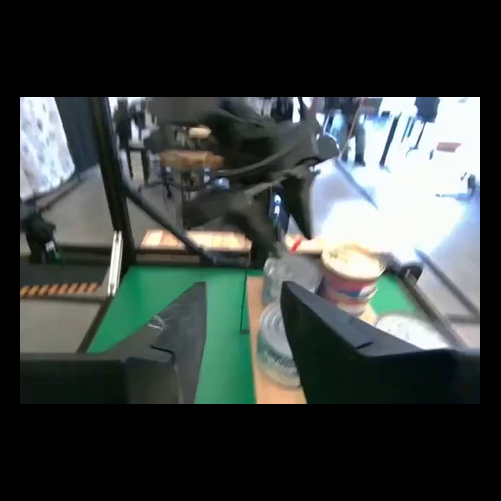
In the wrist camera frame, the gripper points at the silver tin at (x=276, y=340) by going down.
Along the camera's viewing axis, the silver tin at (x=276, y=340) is 313 mm out.
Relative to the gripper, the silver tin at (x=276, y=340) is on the right.
